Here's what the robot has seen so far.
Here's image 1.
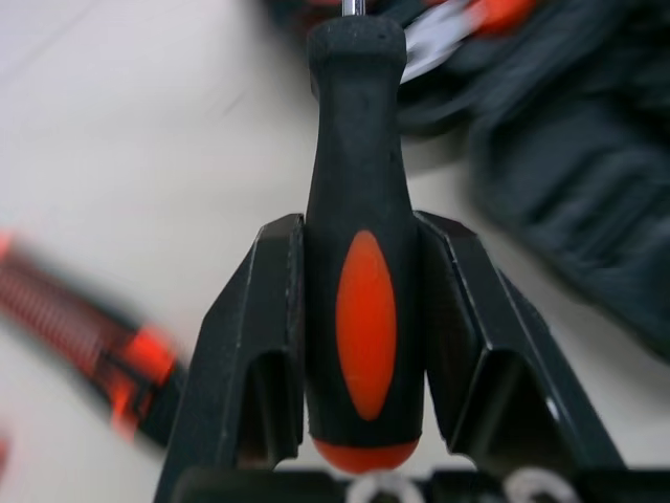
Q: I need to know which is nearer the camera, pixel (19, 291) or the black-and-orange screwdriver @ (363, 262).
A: the black-and-orange screwdriver @ (363, 262)
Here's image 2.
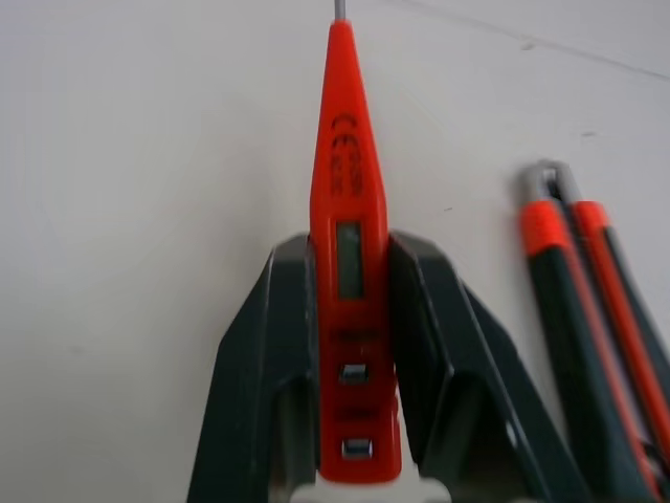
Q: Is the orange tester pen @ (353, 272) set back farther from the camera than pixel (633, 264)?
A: no
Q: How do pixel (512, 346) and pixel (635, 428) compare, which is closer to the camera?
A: pixel (512, 346)
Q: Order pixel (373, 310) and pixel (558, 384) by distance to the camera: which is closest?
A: pixel (373, 310)
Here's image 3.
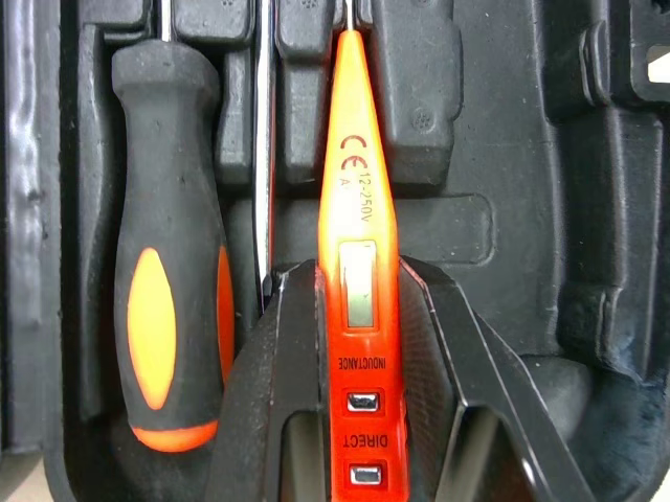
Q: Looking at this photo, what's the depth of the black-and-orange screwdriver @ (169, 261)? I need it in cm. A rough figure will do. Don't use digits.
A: eight centimetres
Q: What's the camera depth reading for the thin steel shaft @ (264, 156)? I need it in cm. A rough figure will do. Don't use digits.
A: nine centimetres
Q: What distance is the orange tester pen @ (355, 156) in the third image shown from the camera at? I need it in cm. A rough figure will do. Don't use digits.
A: nine centimetres
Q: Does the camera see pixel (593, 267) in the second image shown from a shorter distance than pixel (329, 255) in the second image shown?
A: no
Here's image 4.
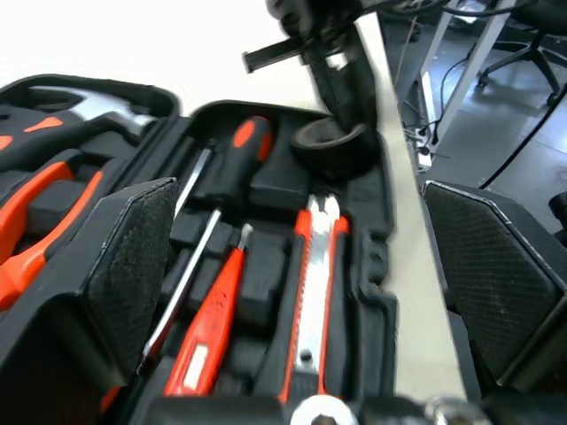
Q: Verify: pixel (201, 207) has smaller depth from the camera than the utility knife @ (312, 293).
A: no
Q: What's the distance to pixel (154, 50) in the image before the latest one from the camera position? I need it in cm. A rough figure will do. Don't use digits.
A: eight centimetres
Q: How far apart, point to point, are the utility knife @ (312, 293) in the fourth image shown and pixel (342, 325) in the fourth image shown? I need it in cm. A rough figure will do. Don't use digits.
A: two centimetres
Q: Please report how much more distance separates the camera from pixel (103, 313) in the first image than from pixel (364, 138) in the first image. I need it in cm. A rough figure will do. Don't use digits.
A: twelve centimetres
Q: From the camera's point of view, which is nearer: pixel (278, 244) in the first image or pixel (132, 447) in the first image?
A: pixel (278, 244) in the first image
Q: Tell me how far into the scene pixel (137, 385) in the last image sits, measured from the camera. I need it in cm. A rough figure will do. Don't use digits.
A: fourteen centimetres
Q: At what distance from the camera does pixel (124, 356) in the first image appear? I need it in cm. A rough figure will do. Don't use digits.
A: nineteen centimetres
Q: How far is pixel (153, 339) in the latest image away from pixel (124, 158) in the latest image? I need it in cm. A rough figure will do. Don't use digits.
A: thirteen centimetres
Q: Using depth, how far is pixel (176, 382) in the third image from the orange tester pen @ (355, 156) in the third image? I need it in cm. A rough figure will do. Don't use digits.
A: six centimetres
